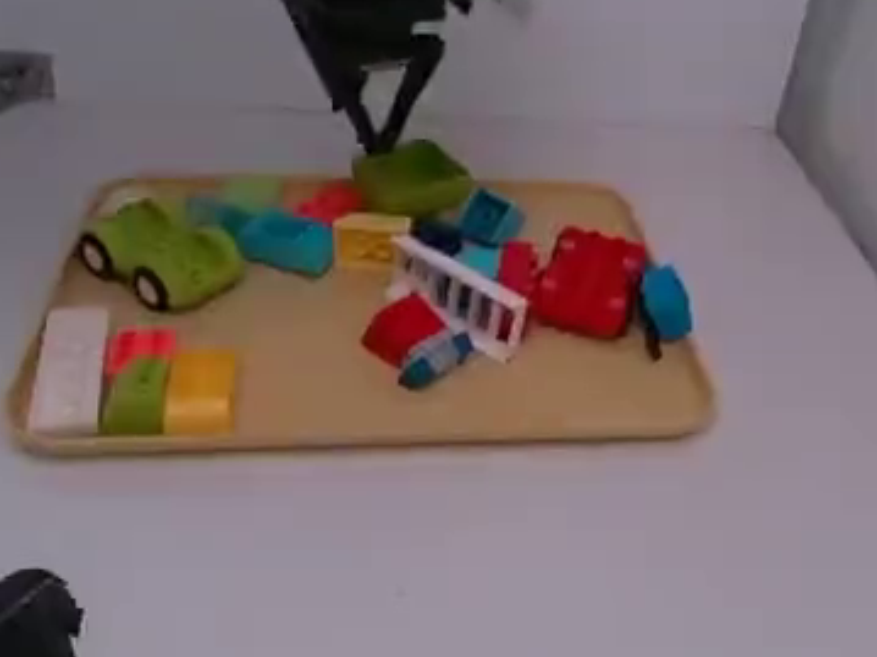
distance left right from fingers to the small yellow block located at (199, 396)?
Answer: left 172 mm
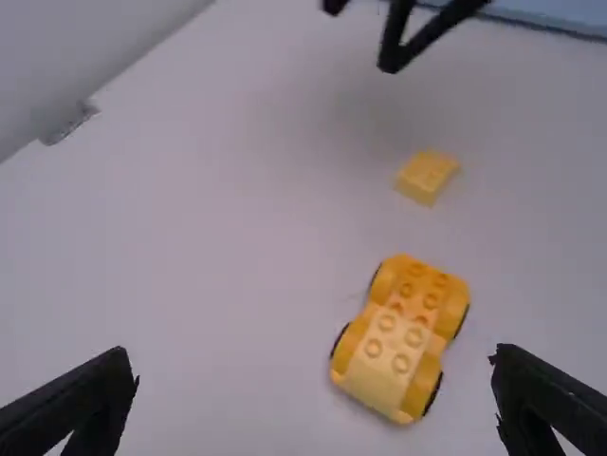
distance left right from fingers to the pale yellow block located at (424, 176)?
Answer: right 86 mm
